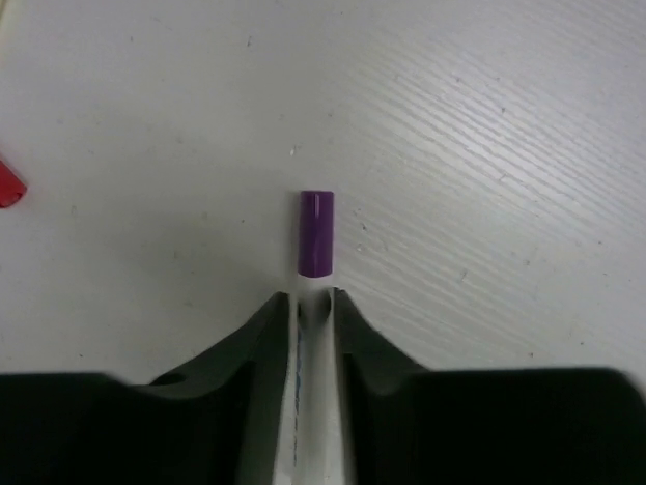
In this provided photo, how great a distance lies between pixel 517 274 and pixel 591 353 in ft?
0.16

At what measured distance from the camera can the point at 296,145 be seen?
15.5 centimetres

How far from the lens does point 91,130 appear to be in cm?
15.4

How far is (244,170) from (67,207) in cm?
7.1

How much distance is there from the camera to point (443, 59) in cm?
14.9

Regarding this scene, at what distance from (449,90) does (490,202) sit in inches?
1.77

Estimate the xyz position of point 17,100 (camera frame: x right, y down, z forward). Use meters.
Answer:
(-0.115, -0.053, 0.153)

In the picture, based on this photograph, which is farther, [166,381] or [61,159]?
[61,159]

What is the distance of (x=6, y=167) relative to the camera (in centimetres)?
15.6

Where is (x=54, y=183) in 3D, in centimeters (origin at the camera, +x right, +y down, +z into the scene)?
(-10.4, -2.3, 15.8)

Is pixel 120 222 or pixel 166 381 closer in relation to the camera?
pixel 166 381

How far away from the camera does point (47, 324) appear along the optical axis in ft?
0.55

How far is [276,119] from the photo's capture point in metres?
0.15

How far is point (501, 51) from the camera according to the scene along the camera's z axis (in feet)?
0.49

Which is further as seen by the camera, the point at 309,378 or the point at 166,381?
the point at 309,378

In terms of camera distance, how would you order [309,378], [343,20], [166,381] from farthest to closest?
[309,378]
[343,20]
[166,381]

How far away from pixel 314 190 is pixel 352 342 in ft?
0.25

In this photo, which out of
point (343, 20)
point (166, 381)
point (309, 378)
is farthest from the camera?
point (309, 378)

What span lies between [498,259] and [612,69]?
0.08 meters

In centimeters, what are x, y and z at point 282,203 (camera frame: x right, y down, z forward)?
(-1.6, -1.5, 15.8)

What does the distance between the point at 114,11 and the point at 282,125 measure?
72 millimetres

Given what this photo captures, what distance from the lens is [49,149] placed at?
15.6cm

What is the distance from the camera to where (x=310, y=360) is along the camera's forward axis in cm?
16.7
